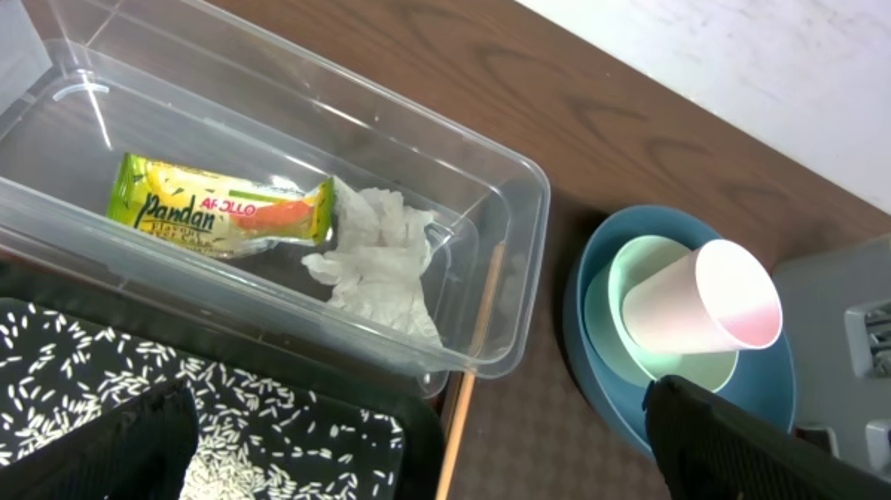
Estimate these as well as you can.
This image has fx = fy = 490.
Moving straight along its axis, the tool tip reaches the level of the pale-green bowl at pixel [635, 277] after 24 cm.
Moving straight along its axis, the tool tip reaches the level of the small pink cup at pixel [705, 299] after 21 cm.
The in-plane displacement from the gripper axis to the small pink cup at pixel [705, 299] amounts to 20 cm to the right and 12 cm down.
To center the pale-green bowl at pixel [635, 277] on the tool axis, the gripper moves 17 cm to the right and 12 cm down.
